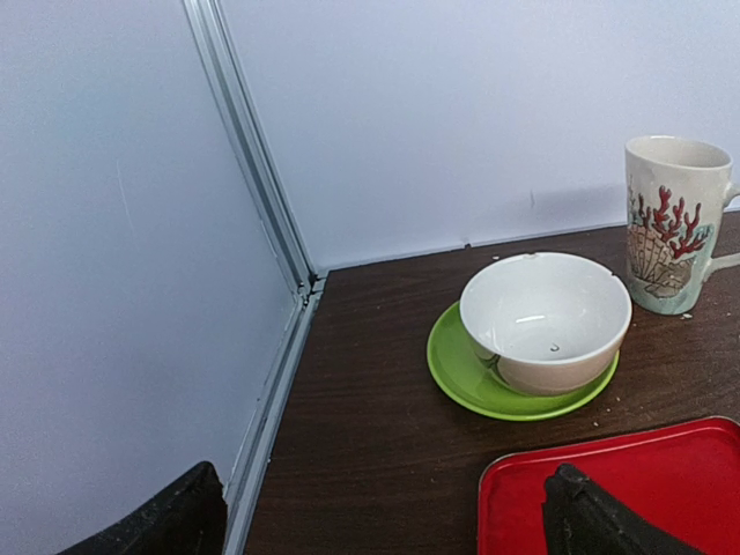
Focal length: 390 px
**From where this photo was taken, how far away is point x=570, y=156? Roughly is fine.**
41 centimetres

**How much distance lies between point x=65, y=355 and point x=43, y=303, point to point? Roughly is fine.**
3 centimetres

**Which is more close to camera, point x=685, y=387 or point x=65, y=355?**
Point x=65, y=355

